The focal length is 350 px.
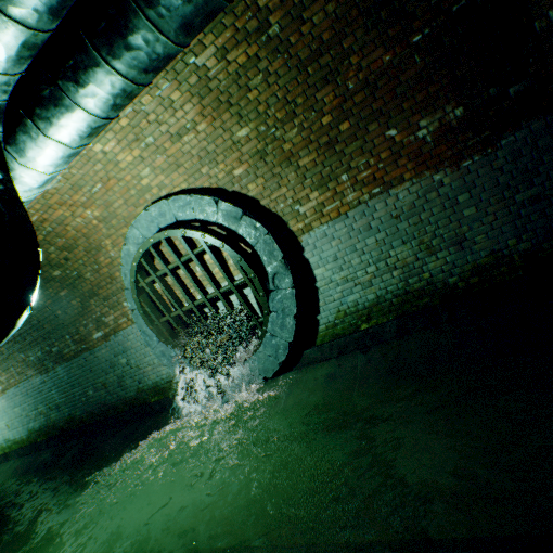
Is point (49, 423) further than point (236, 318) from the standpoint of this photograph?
Yes

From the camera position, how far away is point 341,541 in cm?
229

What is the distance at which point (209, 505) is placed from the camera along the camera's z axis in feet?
11.8

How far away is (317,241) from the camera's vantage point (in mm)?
5138

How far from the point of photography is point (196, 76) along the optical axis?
4416mm

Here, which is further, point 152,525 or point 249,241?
point 249,241

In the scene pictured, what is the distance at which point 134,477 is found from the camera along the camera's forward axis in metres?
5.56

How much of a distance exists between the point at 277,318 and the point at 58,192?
3.92m

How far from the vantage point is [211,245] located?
5.40 m

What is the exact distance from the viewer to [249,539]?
277 cm

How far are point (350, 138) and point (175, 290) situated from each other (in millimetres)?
4004

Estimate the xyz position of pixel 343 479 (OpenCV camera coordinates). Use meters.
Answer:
(0.60, 1.83, 2.96)

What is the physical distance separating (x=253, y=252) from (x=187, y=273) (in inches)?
46.5

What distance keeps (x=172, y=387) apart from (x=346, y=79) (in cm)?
619

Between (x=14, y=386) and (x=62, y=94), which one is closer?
(x=62, y=94)

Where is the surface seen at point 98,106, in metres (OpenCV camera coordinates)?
(-1.53, -1.46, 3.26)

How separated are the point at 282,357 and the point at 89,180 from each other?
13.1 feet

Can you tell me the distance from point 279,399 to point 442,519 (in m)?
3.32

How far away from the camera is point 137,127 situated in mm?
4928

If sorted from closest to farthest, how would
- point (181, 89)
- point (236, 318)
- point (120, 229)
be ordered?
point (181, 89) → point (236, 318) → point (120, 229)

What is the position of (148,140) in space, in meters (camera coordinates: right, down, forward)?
(-1.75, -1.86, 5.10)

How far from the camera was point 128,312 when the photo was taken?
7.22 meters

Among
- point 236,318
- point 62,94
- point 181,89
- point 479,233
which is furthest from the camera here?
point 236,318
